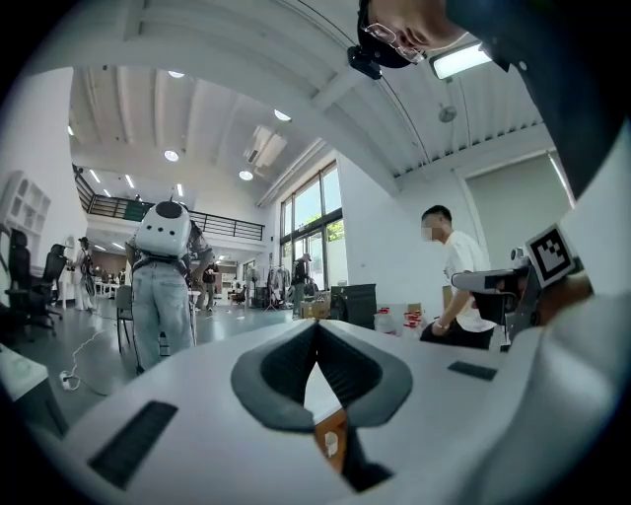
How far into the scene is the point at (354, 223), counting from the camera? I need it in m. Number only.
2.999

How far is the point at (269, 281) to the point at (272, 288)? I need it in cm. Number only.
25.7

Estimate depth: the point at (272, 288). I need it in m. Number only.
4.630

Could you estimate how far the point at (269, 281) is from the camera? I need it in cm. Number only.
472.7

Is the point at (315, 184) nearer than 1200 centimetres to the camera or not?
yep

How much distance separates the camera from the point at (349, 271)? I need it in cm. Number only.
296.5

